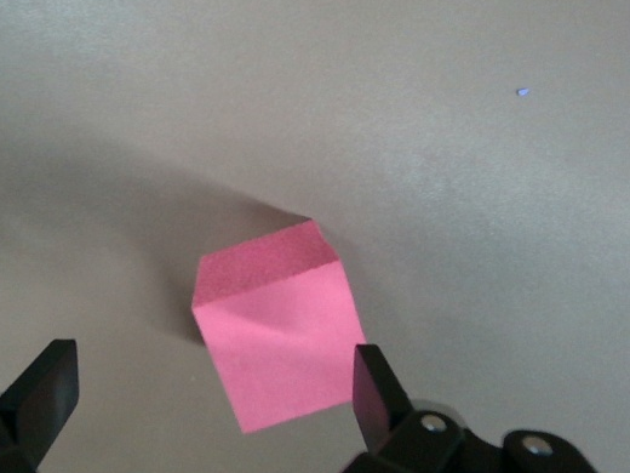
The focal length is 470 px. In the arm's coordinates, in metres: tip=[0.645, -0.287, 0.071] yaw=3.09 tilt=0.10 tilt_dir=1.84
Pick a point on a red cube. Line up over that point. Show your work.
Red cube: pixel (279, 336)
Spot straight below the gripper: (217, 345)
Error right in the picture ≈ 0.024 m
Error up in the picture ≈ 0.003 m
Picture right, in the arm's axes = (cos(yaw), sin(yaw)) = (cos(3.09), sin(3.09)) = (-0.999, 0.052)
Picture up, in the arm's axes = (-sin(yaw), cos(yaw)) = (-0.052, -0.999)
Move = error right × picture right + error up × picture up = 0.024 × (-0.999, 0.052) + 0.003 × (-0.052, -0.999) = (-0.024, -0.002) m
New position = tip + move = (0.645, -0.287) + (-0.024, -0.002) = (0.621, -0.289) m
Length of the move = √((-0.024)² + (-0.002)²) = 0.024 m
Lined up already (within 0.02 m)? 0.024 ≥ 0.02, so no
